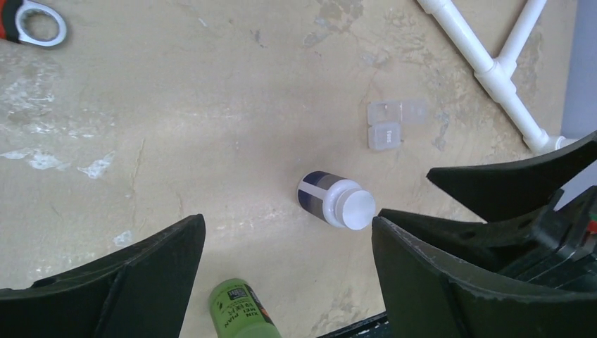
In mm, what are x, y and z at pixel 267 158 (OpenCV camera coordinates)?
(-38, -13, 332)

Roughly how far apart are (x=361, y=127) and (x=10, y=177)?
0.34 metres

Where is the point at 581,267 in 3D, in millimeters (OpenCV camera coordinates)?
(134, 47, 144)

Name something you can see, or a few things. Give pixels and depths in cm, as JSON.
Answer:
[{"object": "green bottle", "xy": [239, 310], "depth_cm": 28.2}, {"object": "wrench", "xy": [32, 24], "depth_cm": 22.6}]

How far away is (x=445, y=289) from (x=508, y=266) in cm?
11.2

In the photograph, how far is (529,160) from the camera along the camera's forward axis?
0.713ft

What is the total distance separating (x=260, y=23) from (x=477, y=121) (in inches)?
14.75

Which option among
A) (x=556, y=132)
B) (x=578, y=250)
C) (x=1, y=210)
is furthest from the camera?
(x=556, y=132)

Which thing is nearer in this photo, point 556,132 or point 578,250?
point 578,250

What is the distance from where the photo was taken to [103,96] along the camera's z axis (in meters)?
0.26

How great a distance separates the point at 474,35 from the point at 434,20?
0.195 ft

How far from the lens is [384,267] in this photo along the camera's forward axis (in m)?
0.12

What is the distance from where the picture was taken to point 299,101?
13.32 inches

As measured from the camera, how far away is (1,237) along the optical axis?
9.42 inches

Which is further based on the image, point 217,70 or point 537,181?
point 217,70

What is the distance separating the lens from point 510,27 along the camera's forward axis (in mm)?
482

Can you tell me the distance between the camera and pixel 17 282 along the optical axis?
0.25m

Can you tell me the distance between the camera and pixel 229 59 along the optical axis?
0.30m
